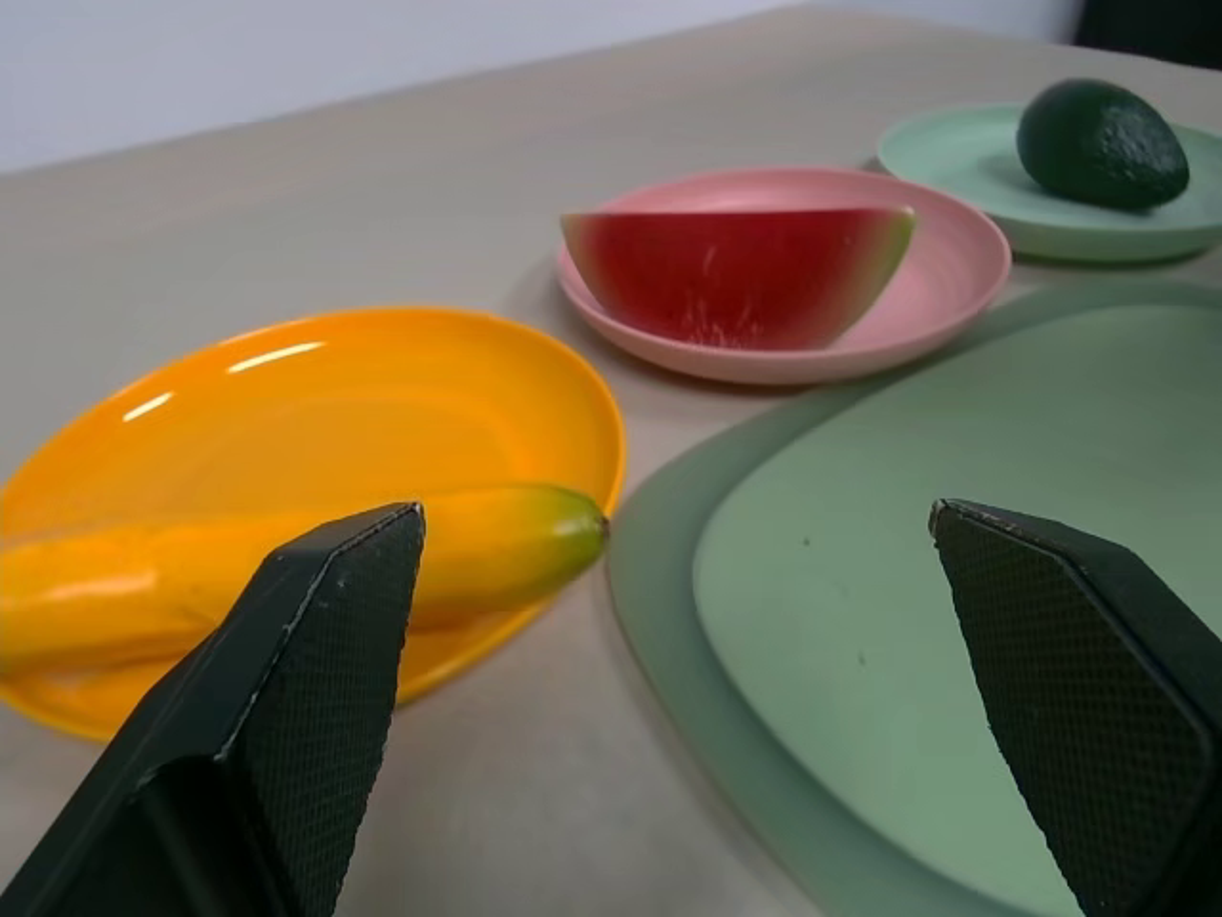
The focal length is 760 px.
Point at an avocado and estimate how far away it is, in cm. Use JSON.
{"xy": [1096, 144], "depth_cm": 37.6}
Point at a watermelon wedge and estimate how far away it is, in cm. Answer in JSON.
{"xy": [739, 277], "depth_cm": 27.9}
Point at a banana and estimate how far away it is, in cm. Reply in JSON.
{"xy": [138, 591], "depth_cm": 17.9}
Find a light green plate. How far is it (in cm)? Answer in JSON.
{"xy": [957, 151], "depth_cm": 44.3}
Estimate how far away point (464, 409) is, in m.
0.277
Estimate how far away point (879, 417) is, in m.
0.262
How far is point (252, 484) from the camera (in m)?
0.252
